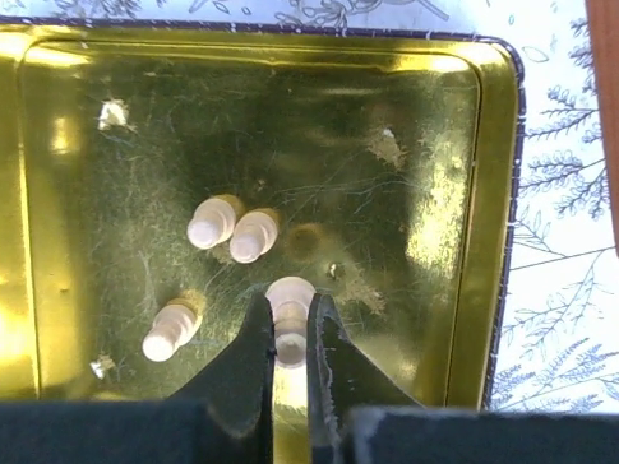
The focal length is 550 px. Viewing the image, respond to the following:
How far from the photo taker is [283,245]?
0.697 feet

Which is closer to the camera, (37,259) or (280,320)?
(280,320)

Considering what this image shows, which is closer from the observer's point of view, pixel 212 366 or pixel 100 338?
pixel 212 366

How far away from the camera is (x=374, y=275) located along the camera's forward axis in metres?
0.213

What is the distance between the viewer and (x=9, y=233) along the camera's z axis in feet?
0.659

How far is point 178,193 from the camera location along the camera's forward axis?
8.27 inches

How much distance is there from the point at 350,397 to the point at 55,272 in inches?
6.95

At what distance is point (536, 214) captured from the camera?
21.0 centimetres

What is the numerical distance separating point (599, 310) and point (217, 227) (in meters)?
0.151

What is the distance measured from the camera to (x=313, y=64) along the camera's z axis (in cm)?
19.7

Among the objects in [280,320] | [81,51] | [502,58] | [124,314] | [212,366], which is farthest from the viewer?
[124,314]

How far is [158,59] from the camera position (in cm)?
19.9

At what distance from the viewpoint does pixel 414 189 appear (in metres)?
0.205

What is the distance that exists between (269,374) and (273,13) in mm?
150

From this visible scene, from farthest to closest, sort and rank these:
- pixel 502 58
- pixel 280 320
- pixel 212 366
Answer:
pixel 502 58 → pixel 280 320 → pixel 212 366

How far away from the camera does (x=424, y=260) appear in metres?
0.211

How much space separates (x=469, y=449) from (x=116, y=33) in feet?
0.549

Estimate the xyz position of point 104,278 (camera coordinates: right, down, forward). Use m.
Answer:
(-0.082, 0.019, 0.219)

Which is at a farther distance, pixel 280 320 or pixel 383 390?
pixel 280 320

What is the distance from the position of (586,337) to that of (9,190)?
0.227 m

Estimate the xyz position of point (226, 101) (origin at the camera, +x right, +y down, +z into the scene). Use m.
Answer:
(-0.030, -0.048, 0.202)

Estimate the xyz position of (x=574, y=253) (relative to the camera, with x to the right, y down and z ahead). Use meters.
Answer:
(0.101, 0.008, 0.212)

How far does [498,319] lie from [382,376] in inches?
3.36
